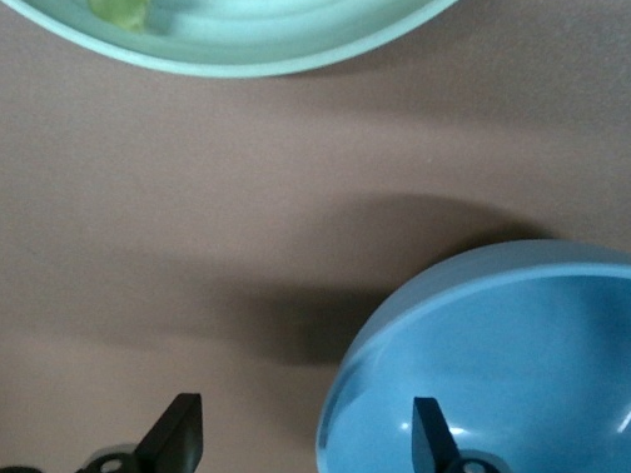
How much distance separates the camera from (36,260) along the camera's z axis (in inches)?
7.71

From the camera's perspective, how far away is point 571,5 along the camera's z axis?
13.9 cm

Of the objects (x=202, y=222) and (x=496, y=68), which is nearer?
(x=496, y=68)

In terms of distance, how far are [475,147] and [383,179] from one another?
0.105ft

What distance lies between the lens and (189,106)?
6.45 inches

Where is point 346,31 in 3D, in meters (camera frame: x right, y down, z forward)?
(0.008, -0.054, 0.130)

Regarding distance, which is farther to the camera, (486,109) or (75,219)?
(75,219)

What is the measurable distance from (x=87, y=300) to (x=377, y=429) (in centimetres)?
12.8

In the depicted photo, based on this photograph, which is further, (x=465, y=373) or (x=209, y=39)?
(x=465, y=373)

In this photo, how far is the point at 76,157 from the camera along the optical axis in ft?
0.577

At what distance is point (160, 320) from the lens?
0.663 ft

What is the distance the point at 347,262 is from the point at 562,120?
87mm

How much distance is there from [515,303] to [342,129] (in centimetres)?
8.8

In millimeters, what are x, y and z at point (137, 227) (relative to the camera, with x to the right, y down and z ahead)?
(-67, -3, 185)

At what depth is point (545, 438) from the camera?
184 mm

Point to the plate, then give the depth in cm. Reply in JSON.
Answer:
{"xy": [247, 31], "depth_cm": 14.0}

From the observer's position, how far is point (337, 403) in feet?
0.445

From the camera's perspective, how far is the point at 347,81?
155mm
